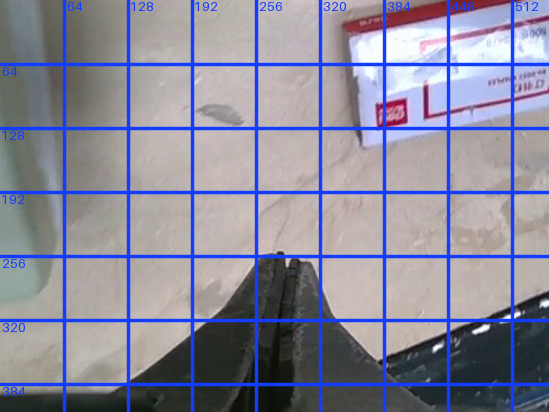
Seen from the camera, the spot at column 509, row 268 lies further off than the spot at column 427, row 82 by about 0.073m.
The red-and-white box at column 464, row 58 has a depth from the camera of 0.185m.
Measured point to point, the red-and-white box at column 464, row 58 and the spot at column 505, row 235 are 0.092m apart.
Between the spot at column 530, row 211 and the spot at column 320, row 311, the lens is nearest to the spot at column 320, row 311.
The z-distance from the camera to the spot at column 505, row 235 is 0.250m.
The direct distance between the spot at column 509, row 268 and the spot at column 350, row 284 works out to 0.068m.
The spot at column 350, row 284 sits 0.252m from the camera.
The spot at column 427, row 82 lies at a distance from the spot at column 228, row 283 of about 0.106m.
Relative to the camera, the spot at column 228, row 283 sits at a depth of 0.242m.
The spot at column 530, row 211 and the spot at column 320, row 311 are 0.166m apart.
